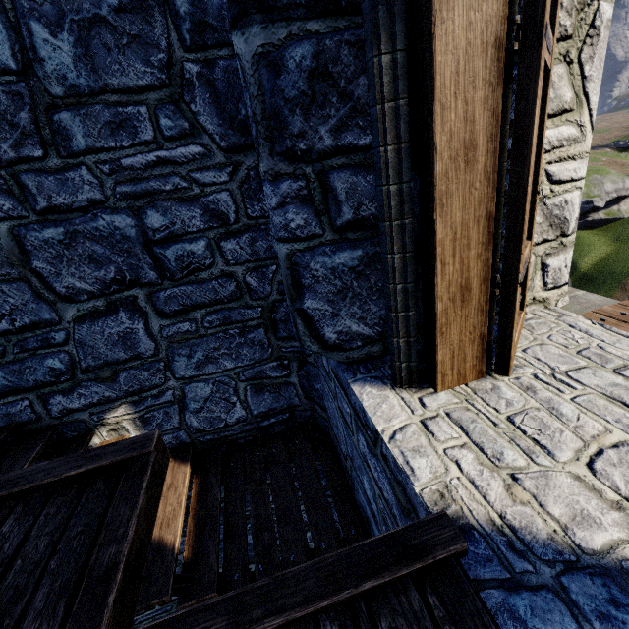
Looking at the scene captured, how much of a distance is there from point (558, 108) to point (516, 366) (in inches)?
69.7

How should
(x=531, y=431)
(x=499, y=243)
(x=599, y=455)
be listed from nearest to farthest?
(x=599, y=455)
(x=531, y=431)
(x=499, y=243)

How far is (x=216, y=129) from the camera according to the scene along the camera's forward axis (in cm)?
306

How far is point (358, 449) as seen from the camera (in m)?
2.61

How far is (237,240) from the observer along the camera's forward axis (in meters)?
3.48

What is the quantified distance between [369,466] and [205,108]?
11.4 feet

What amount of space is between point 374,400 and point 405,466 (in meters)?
0.53

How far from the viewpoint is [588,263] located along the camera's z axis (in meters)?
37.5

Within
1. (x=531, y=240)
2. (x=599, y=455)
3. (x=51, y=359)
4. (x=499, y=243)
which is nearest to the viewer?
(x=599, y=455)

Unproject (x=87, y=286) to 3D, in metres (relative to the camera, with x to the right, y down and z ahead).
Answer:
(-2.36, -0.29, 3.28)

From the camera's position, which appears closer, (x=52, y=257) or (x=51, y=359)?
(x=52, y=257)

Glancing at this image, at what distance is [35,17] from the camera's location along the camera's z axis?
8.22 feet

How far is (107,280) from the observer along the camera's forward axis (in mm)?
3307

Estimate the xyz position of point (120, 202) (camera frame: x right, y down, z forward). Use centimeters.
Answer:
(-191, -110, 309)

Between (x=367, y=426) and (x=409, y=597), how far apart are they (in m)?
1.03

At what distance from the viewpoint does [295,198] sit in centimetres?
194

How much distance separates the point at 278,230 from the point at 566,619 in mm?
2147

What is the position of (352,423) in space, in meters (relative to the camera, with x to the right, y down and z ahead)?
(0.31, 0.89, 2.57)

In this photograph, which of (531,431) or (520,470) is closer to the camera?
(520,470)

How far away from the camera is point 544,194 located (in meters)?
2.16

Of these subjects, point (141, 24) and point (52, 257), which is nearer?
point (141, 24)

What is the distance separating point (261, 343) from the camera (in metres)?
3.99

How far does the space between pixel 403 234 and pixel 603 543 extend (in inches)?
60.1
